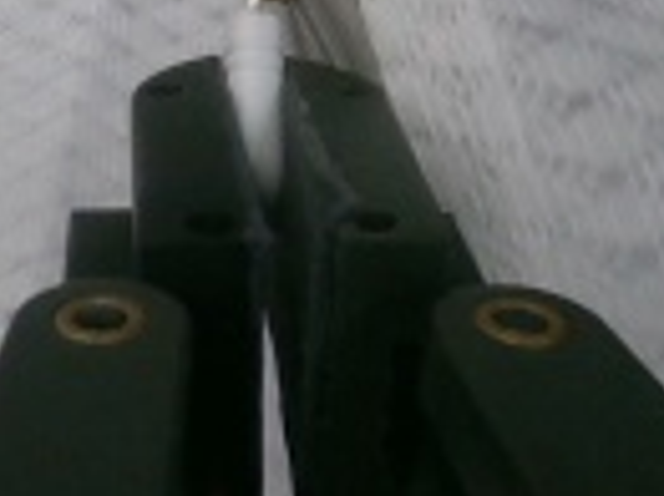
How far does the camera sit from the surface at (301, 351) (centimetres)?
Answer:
Approximately 9.1 cm.
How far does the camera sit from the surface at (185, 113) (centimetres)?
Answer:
Approximately 10.6 cm.
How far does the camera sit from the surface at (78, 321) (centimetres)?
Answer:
Approximately 7.8 cm.
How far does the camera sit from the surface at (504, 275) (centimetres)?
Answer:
Approximately 13.0 cm.
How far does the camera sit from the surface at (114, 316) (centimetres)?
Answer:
Approximately 7.8 cm.
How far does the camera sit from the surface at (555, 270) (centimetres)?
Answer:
Approximately 12.9 cm.
